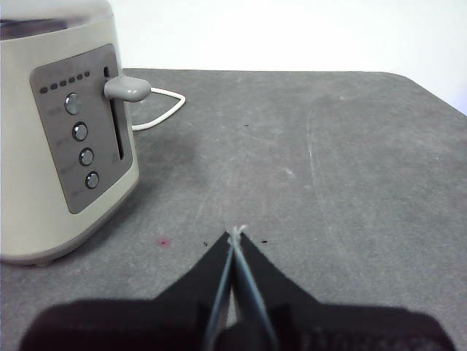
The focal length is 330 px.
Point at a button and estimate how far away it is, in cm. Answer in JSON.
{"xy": [80, 129], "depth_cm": 23.6}
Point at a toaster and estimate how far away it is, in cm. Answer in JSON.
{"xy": [70, 171], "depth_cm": 23.5}
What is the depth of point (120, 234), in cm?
29.8
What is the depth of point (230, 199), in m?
0.346
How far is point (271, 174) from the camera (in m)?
0.389
